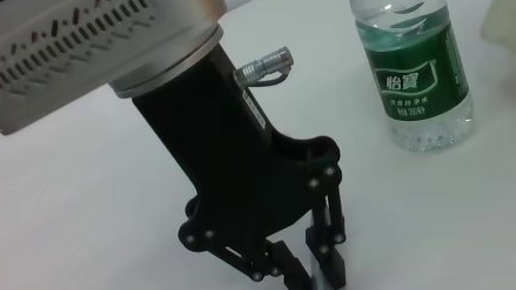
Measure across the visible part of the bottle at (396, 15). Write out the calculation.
Actual size ≈ 5.8 cm
Edges: (356, 27), (445, 2)
Apparent size = sqrt((445 - 356)^2 + (27 - 2)^2) = 92 px
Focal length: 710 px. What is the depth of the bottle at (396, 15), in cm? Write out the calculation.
Distance from the camera = focal length * actual size / apparent size = 710 * 5.8 / 92 = 44.8 cm
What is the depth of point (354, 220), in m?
0.44
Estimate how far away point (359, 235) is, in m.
0.43
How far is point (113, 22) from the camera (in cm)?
26.1
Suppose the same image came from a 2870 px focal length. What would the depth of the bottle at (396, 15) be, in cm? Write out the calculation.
Distance from the camera = focal length * actual size / apparent size = 2870 * 5.8 / 92 = 180.9 cm
